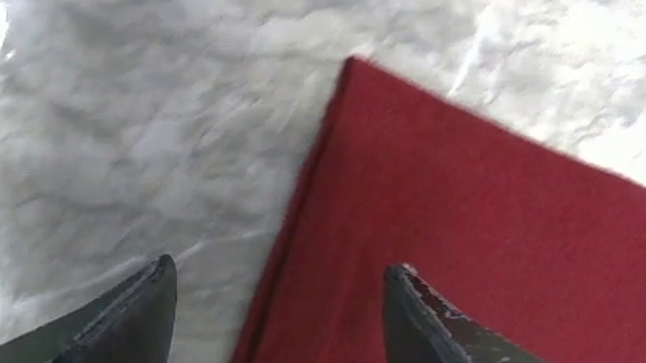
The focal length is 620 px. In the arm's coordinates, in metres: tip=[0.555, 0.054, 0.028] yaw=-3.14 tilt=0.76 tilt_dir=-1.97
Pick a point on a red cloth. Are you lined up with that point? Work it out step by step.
Red cloth: pixel (638, 292)
Going straight down, the gripper lands at: (262, 262)
Gap right in the image ≈ 0.132 m
Gap up in the image ≈ -0.022 m
Image right, in the arm's axes = (cos(yaw), sin(yaw)) = (cos(-3.14), sin(-3.14)) = (-1.000, -0.002)
Image up, in the arm's axes = (-sin(yaw), cos(yaw)) = (0.002, -1.000)
Move = gap right × image right + gap up × image up = 0.132 × (-1.000, -0.002) + (-0.022) × (0.002, -1.000) = (-0.132, 0.022) m
Target = tip + move = (0.555, 0.054) + (-0.132, 0.022) = (0.423, 0.076) m
Length of the move = √((-0.132)² + 0.022²) = 0.134 m
Lined up (within 0.02 m)? 0.134 ≥ 0.02, so no
